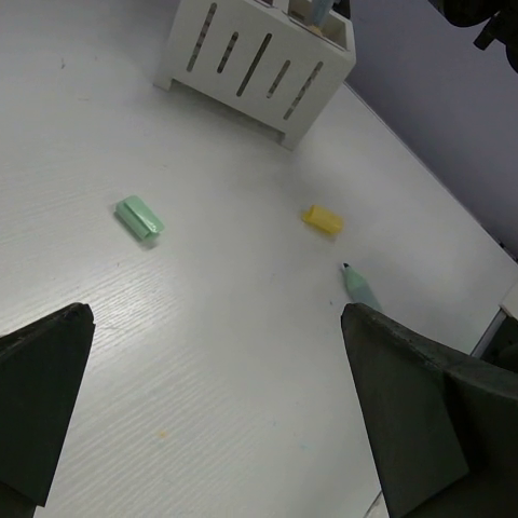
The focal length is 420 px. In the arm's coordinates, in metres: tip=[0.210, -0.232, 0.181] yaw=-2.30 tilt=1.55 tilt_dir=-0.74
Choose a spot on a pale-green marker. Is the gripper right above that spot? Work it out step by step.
Pale-green marker: pixel (357, 288)
Where the gripper would land: (120, 436)
Offset right in the picture: about 0.215 m
Offset up in the picture: about 0.164 m
Picture right, in the arm's axes = (cos(yaw), sin(yaw)) = (cos(-2.30), sin(-2.30)) = (-0.666, -0.746)
Picture up, in the arm's axes = (-sin(yaw), cos(yaw)) = (0.746, -0.666)
Move = offset right * picture right + offset up * picture up = 0.215 * (-0.666, -0.746) + 0.164 * (0.746, -0.666) = (-0.021, -0.270) m
Target = tip + move = (0.210, -0.232) + (-0.021, -0.270) = (0.189, -0.502) m
Distance to move = sqrt((-0.021)^2 + (-0.270)^2) = 0.271 m
Lined up (within 0.02 m)? 0.271 >= 0.02, so no
